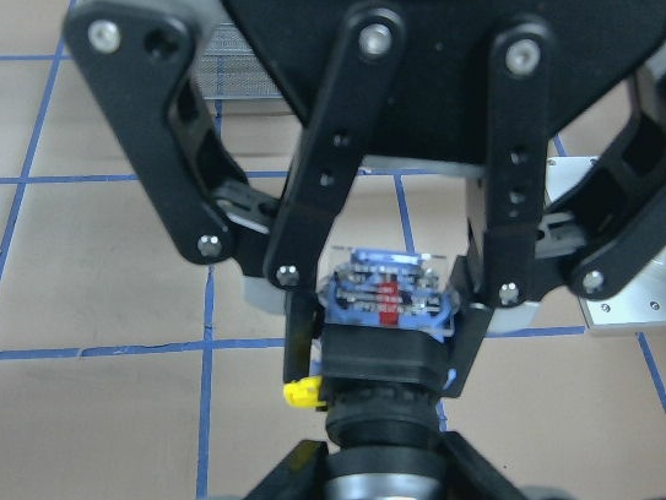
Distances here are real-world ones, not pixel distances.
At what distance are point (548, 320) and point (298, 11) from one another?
0.62 meters

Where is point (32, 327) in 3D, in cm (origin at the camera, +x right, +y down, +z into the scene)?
(-32.4, 8.4, 61.2)

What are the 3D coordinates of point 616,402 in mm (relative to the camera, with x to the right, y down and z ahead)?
(305, 164, 608)

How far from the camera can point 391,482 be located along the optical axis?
13.5 cm

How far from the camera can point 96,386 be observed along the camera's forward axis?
0.58 metres

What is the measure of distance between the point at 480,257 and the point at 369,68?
55 millimetres

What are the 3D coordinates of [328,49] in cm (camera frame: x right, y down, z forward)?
(-0.1, -3.8, 10.7)

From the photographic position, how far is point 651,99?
0.12 meters

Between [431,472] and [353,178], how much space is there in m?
0.07

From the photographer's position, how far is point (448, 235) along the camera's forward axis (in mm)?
714

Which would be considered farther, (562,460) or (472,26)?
(562,460)

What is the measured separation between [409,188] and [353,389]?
0.62 m

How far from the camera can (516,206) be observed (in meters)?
0.12

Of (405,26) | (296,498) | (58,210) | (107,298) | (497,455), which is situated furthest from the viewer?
(58,210)

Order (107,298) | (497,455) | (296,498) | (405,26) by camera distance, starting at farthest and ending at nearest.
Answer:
1. (107,298)
2. (497,455)
3. (296,498)
4. (405,26)

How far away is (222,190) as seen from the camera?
0.14 meters

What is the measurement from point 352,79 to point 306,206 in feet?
0.10

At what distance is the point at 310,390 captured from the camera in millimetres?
159

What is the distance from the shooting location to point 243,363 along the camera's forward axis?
60.6 cm

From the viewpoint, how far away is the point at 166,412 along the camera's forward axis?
1.875 feet

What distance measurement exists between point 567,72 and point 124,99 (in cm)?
8.6

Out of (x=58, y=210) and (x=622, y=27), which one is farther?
(x=58, y=210)

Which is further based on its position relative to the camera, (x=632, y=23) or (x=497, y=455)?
(x=497, y=455)
